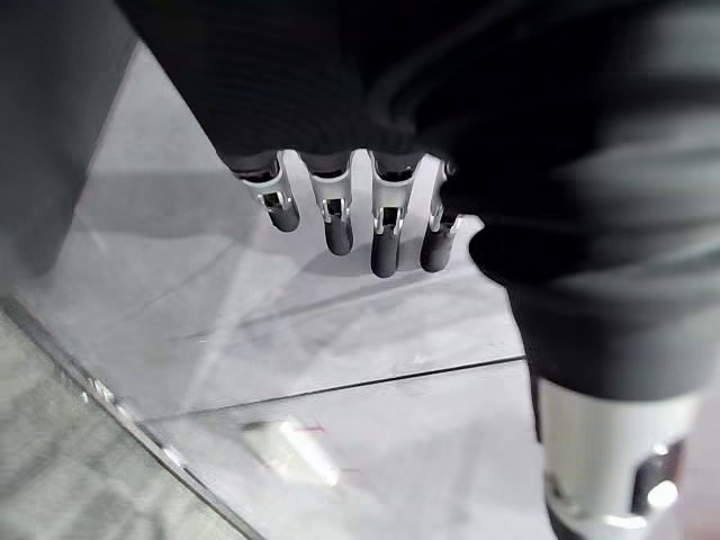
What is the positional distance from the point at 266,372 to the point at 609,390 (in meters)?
0.35

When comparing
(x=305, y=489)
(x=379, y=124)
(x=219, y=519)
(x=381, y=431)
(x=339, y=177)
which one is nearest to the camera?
(x=379, y=124)

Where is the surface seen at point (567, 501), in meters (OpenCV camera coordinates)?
(0.047, 0.049, 0.082)

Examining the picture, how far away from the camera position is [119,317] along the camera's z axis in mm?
455

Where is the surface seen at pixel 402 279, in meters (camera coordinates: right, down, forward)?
(0.023, -0.008, 0.234)

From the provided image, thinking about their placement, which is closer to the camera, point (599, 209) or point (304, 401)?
point (599, 209)

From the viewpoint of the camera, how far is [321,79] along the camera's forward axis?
2.74 inches

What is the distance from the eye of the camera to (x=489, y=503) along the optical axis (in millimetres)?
308

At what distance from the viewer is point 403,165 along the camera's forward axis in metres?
0.11

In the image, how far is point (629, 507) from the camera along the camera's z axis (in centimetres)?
7.6

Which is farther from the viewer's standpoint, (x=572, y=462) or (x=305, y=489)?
(x=305, y=489)

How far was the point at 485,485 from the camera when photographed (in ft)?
0.98

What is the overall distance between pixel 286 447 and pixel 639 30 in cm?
46.6

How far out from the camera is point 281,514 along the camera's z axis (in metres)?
0.54

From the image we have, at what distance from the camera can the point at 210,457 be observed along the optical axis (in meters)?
0.56

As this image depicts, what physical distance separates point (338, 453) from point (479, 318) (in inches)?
9.85

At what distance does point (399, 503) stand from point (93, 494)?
474 mm

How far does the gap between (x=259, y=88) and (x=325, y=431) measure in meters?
0.36

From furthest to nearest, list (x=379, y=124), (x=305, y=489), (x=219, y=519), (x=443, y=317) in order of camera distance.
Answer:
1. (x=219, y=519)
2. (x=305, y=489)
3. (x=443, y=317)
4. (x=379, y=124)

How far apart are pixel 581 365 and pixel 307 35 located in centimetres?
7.8

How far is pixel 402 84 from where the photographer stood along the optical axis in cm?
6.3

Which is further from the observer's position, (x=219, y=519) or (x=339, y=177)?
(x=219, y=519)

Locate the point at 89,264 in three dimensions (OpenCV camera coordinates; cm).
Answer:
(-31.9, -3.0, 40.5)
